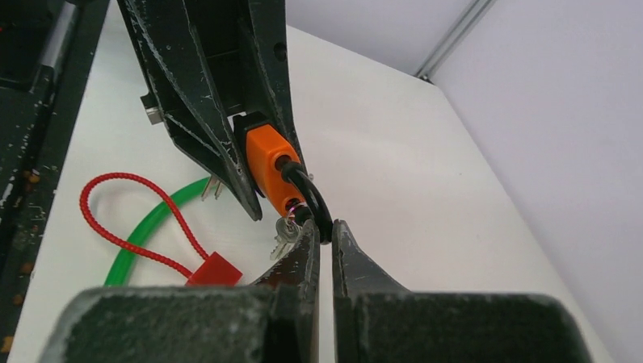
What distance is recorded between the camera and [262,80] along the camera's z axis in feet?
0.597

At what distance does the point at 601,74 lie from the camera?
0.574 m

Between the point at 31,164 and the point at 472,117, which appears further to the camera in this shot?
the point at 472,117

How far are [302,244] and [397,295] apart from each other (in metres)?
0.080

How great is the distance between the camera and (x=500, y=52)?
0.747 metres

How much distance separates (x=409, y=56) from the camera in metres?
0.887

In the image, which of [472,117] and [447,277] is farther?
[472,117]

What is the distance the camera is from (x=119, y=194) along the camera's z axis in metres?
0.296

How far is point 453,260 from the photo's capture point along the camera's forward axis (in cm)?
46.3

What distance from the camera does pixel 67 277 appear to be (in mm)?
240

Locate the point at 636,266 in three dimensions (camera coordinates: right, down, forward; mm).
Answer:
(469, 127, 501)

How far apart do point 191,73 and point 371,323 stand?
160 millimetres

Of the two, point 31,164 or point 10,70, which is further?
point 10,70

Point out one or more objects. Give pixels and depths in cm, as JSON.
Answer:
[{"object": "red tag", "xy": [216, 270], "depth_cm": 27.5}]

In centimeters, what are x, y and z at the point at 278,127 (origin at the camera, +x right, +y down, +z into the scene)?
(-2.3, -2.9, 18.9)

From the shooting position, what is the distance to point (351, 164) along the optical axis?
0.485 meters

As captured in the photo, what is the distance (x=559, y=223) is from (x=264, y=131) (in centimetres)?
62.5

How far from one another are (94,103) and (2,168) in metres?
0.105
